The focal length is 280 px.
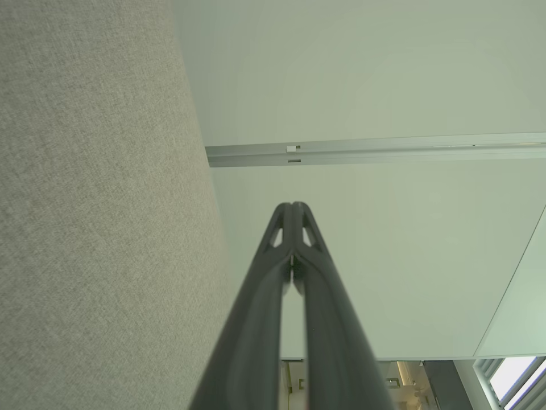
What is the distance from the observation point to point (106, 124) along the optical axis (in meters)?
0.195

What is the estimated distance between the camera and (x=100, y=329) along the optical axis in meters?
0.187

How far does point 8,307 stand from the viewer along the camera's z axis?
5.14 inches

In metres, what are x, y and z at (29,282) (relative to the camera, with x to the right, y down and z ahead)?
(-0.123, 0.039, 0.141)

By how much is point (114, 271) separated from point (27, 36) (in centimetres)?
14.9

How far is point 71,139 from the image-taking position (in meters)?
0.165

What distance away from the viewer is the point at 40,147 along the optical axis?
14.6cm

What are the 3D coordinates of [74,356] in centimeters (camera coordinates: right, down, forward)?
(-11.8, 9.0, 16.6)

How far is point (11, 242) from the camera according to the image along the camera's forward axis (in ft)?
0.433

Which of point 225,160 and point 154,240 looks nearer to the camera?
point 154,240

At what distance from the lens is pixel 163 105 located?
0.274 meters

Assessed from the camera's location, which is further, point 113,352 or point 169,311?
point 169,311

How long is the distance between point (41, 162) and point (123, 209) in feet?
0.232

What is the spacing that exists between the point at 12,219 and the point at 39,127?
0.050 meters

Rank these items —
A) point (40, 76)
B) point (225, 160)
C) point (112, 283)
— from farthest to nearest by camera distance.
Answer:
point (225, 160) → point (112, 283) → point (40, 76)

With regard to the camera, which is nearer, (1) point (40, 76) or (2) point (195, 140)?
(1) point (40, 76)

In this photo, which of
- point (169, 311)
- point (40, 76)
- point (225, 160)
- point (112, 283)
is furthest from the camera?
point (225, 160)

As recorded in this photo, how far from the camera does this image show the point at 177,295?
29.4 centimetres

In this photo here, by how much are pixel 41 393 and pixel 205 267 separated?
0.233 metres

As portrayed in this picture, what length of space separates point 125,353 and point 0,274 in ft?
0.384

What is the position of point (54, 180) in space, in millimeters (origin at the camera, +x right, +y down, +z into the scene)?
(-121, -13, 155)

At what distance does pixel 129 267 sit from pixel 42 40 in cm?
15.6

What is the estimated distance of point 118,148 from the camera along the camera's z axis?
0.678 ft
